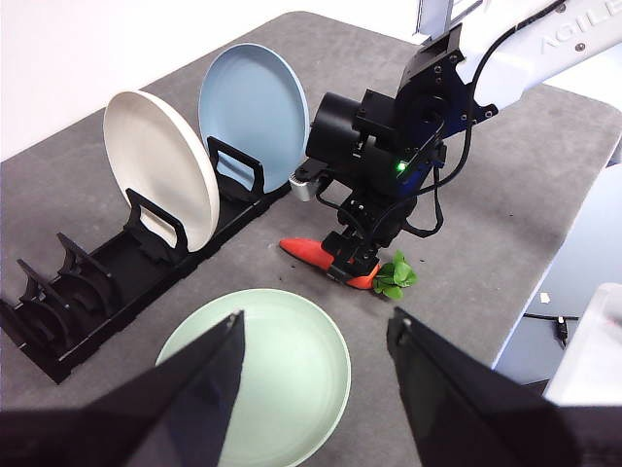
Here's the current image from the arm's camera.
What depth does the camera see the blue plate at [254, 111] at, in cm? Approximately 62.6 centimetres
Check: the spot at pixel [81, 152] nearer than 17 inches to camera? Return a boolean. False
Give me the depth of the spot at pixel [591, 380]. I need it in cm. Approximately 44.9 centimetres
